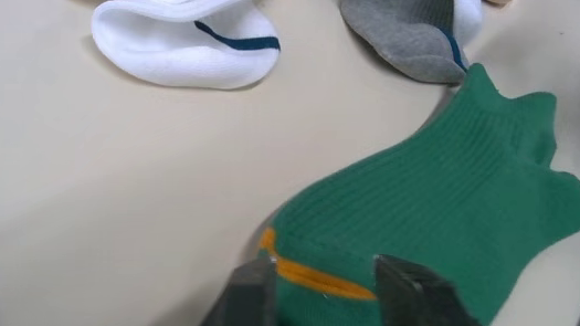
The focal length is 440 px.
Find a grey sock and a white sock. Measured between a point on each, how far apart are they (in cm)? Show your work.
Grey sock: at (396, 6), depth ~ 24.2 cm
White sock: at (153, 39), depth ~ 16.4 cm
Gap in the image plane ~ 12.3 cm
Depth gap = 24.2 - 16.4 = 7.8 cm
Total distance = sqrt(gap in the image plane**2 + depth gap**2) = sqrt(12.3**2 + 7.8**2) = 14.6 cm
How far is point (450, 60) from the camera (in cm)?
23.8
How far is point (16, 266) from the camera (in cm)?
11.5
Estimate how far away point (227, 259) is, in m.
0.139
